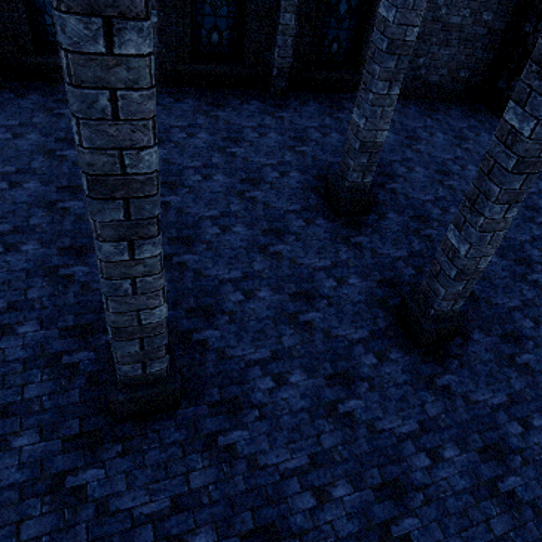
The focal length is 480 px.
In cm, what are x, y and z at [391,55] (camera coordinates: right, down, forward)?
(179, -314, 676)

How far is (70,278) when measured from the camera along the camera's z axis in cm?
697

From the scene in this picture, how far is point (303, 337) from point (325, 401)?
102 centimetres

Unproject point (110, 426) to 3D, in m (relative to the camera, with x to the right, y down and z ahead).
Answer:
(-1.70, 1.71, 5.50)

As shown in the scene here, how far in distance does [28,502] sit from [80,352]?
1734 mm

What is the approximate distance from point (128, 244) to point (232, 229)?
4243mm

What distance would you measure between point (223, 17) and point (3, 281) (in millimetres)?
7487

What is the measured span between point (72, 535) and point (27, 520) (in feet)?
1.44

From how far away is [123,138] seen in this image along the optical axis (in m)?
3.30

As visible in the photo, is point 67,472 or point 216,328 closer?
point 67,472

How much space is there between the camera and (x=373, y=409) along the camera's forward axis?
593 cm

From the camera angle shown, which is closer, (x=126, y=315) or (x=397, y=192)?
(x=126, y=315)

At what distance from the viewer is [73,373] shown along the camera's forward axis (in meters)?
5.93

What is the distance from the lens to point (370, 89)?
283 inches

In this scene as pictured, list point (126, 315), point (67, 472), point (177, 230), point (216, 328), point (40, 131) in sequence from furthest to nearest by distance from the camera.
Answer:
1. point (40, 131)
2. point (177, 230)
3. point (216, 328)
4. point (67, 472)
5. point (126, 315)

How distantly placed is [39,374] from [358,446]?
3.78 m

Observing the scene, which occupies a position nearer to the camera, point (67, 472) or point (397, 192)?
point (67, 472)

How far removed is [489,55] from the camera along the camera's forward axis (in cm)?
1280

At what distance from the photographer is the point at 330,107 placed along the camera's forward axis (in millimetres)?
11954

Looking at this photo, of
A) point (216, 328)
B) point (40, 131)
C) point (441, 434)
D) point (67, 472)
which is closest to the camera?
point (67, 472)

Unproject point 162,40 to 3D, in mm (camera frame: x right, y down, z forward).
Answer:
(-2238, -4954, 10701)

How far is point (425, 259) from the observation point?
8.17 meters

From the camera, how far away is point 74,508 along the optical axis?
4.89 metres
